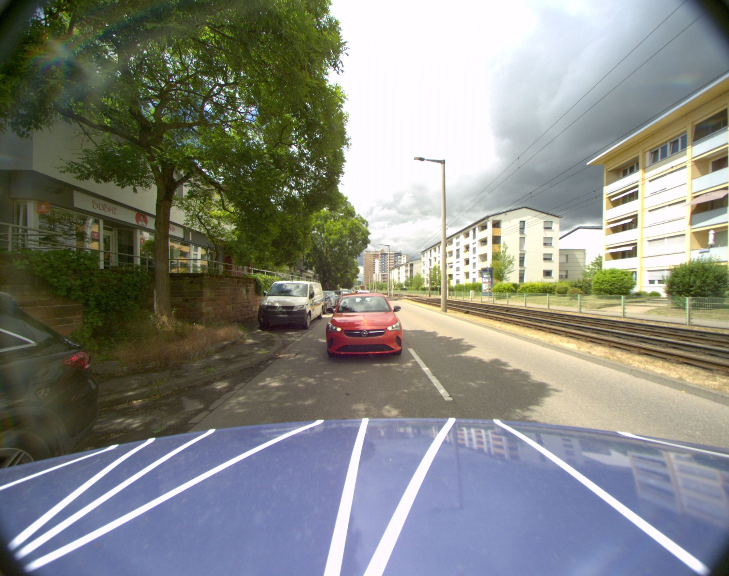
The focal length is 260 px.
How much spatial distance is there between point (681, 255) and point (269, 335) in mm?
30333

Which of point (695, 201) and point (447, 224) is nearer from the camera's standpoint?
point (447, 224)

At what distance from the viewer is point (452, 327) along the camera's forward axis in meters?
9.85

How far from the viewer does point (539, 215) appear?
42.7 m

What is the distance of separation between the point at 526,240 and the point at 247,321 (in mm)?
46214

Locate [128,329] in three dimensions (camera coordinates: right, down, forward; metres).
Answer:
(-5.08, 0.83, 5.48)

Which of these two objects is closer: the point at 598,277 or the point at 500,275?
the point at 598,277

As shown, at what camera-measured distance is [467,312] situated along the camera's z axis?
54.7ft

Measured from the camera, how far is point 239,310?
1007cm

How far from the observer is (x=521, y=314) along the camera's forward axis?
15.9m

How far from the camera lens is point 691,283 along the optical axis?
13.0 m

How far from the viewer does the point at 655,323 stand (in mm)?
11033

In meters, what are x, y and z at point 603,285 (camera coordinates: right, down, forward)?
(19.83, -0.48, 21.34)

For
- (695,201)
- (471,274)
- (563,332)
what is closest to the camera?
(563,332)

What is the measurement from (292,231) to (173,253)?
10343 mm

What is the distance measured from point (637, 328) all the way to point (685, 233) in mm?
17254

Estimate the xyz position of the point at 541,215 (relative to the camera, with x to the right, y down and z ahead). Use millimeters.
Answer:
(29310, -12623, 42640)

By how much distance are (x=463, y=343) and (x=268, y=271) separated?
460 inches

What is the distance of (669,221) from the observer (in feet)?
68.3

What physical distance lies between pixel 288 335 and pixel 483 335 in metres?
6.71

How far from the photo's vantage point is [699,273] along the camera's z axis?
12765 millimetres

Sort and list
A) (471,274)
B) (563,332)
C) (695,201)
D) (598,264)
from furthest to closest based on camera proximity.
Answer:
(471,274) > (598,264) > (695,201) > (563,332)

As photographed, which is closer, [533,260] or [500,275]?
[500,275]
